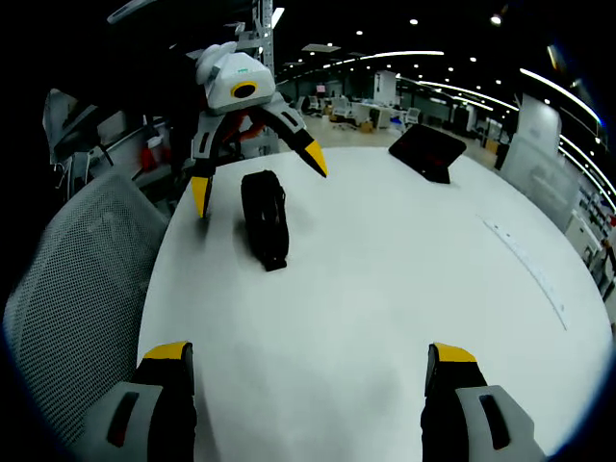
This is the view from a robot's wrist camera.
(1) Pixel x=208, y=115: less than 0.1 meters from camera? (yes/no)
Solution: no
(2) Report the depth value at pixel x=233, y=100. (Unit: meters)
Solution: Depth: 0.164 meters.
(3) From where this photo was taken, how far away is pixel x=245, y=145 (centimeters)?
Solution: 109.9 centimeters from the camera.
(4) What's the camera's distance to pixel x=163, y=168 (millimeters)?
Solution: Somewhere near 903 millimeters.
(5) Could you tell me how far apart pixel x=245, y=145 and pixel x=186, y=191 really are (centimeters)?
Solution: Roughly 84.0 centimeters.
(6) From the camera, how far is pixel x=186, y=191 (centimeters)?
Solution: Somewhere near 41.1 centimeters.
